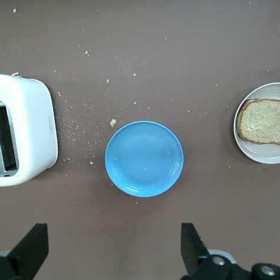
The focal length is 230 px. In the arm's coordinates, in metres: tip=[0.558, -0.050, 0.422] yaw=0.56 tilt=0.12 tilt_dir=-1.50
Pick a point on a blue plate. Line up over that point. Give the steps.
Blue plate: at (143, 158)
Where the gripper would land: (135, 134)
Offset right in the picture ≈ 0.022 m
Offset up in the picture ≈ -0.063 m
Picture right, in the arm's axes = (cos(yaw), sin(yaw)) = (cos(0.56), sin(0.56)) = (0.847, 0.531)
Picture up, in the arm's axes = (-sin(yaw), cos(yaw)) = (-0.531, 0.847)
Move = offset right * picture right + offset up * picture up = 0.022 * (0.847, 0.531) + (-0.063) * (-0.531, 0.847) = (0.052, -0.042) m
Target = tip + move = (0.558, -0.050) + (0.052, -0.042) = (0.610, -0.092) m
Distance to move = sqrt(0.052^2 + (-0.042)^2) = 0.067 m
Lined up already (within 0.02 m)? 0.067 >= 0.02, so no
